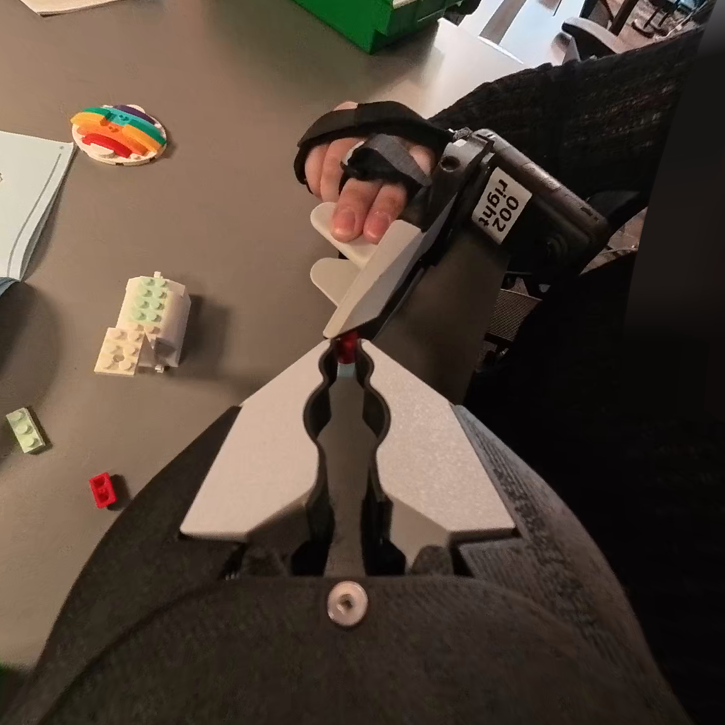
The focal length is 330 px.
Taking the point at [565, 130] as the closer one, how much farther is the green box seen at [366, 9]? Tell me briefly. Around 7.5 centimeters, I think.
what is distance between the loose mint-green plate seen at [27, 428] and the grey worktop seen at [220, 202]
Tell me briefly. Roughly 19.8 centimeters in a straight line.
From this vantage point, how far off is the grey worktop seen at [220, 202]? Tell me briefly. That's 26.6 centimeters.
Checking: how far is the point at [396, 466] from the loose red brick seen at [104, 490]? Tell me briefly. It comes to 16.8 centimeters.
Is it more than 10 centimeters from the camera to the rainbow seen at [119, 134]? yes
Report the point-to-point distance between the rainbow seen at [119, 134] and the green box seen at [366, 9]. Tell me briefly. Approximately 30.8 centimeters.
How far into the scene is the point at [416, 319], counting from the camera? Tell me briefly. The depth is 26.8 centimeters.
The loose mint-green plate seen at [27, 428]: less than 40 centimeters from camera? yes
